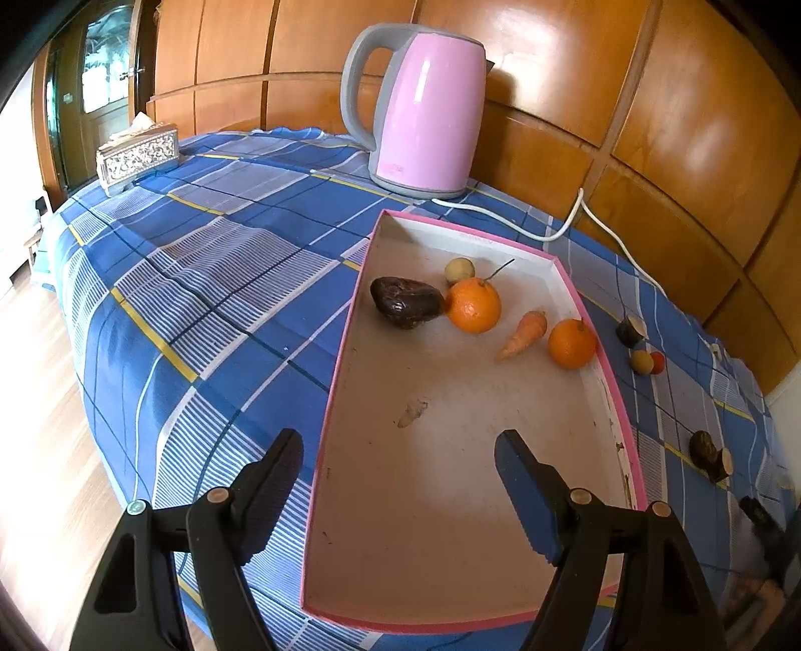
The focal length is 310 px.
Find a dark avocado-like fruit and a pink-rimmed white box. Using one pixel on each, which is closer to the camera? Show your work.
Dark avocado-like fruit: pixel (407, 301), depth ~ 19.5 cm
Pink-rimmed white box: pixel (415, 539), depth ~ 12.9 cm
Compare the depths: 12.9 < 19.5
Answer: pink-rimmed white box
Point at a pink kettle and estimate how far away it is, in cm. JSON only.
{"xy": [421, 143], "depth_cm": 32.4}
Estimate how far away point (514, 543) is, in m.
0.133
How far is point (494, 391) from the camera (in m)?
0.196
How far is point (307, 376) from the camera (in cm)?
17.8
